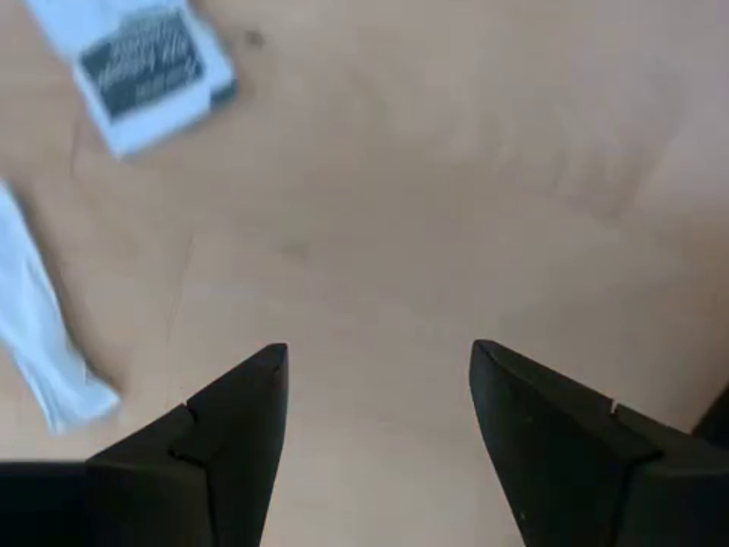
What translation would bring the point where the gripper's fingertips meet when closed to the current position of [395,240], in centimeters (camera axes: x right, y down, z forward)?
(0.7, -3.0, 5.1)

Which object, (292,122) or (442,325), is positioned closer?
(292,122)

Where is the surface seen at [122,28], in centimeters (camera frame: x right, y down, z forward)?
(-6.9, -7.0, 13.5)

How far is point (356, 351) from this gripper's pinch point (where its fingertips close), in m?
0.065

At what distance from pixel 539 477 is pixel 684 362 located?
126mm

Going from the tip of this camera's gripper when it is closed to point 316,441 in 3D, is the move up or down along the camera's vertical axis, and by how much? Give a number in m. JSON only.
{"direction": "down", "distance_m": 0.045}

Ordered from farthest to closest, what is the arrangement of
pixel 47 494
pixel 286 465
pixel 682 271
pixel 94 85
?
pixel 286 465 > pixel 682 271 > pixel 94 85 > pixel 47 494

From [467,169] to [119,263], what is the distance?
118 mm

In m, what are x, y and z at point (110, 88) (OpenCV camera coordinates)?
(-0.076, -0.055, 0.141)

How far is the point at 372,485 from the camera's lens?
7.66 inches

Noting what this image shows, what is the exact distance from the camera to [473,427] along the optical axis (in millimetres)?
185

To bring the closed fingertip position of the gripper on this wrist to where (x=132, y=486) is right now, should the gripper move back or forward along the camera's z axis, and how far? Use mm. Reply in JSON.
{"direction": "back", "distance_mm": 71}

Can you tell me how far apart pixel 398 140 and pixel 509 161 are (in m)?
0.034

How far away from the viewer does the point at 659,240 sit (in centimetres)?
16.1

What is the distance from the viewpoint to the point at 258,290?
0.544ft

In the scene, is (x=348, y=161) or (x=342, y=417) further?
(x=342, y=417)

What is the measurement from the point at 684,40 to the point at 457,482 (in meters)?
0.163

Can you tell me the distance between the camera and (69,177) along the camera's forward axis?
0.497 ft

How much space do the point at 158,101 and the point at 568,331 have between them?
0.151 meters

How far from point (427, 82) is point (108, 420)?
167 mm

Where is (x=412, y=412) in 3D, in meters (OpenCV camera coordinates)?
(0.017, 0.051, 0.183)

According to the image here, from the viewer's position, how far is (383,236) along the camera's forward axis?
16.0 cm

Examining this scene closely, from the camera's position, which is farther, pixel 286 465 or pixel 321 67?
pixel 286 465

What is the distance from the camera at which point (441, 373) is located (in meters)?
0.177

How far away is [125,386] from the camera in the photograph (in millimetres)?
179

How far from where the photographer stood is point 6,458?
190mm

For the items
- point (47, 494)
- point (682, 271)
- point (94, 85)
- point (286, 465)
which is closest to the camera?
point (47, 494)
